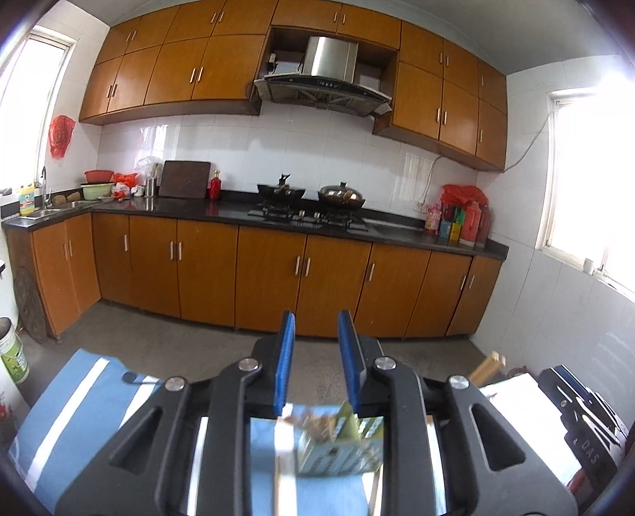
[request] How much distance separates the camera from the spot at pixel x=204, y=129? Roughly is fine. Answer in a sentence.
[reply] From the lens, the spot at pixel x=204, y=129 is about 5 ft away.
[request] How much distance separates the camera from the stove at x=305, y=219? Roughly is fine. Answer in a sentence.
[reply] From the lens, the stove at x=305, y=219 is about 5 ft away.
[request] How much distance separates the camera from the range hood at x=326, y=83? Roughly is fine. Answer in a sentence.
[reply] From the lens, the range hood at x=326, y=83 is about 4 ft away.
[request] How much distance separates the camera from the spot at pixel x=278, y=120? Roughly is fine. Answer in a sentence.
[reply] From the lens, the spot at pixel x=278, y=120 is about 5 ft away.
